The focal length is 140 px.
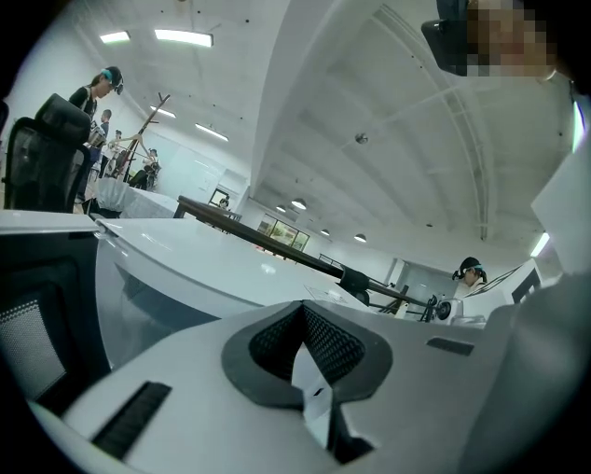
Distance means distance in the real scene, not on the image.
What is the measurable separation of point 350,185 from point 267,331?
4.387 metres

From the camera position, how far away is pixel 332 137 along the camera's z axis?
2.616m

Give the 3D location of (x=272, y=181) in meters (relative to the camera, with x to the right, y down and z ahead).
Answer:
(-0.877, -2.122, 5.149)

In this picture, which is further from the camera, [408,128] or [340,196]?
[340,196]

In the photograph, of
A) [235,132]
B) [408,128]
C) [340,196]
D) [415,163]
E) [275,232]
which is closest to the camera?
[408,128]

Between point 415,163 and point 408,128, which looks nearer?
point 408,128

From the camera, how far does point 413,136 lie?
5.515 ft

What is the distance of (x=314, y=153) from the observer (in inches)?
128.71

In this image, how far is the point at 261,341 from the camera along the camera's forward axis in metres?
0.067

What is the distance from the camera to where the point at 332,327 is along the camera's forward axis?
0.247 ft

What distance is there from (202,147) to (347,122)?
419.7cm

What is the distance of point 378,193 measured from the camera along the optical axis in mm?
3578

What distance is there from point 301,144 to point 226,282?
12.567 ft

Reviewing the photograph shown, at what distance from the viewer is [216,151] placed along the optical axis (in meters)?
3.783

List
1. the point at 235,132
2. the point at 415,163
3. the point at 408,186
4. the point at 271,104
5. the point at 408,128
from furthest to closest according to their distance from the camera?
the point at 235,132, the point at 408,186, the point at 415,163, the point at 408,128, the point at 271,104

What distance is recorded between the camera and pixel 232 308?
0.387 ft

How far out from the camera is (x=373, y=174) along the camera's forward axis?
9.968 feet

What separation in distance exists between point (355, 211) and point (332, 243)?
1.831 metres

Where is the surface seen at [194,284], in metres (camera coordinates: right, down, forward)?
(-0.096, 0.045, 0.114)

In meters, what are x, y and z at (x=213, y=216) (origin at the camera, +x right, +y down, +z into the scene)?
(-0.467, -0.112, 0.733)

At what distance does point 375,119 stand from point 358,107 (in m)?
0.358

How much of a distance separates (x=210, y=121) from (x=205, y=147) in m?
0.857

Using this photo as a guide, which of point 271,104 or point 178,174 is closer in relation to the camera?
point 271,104
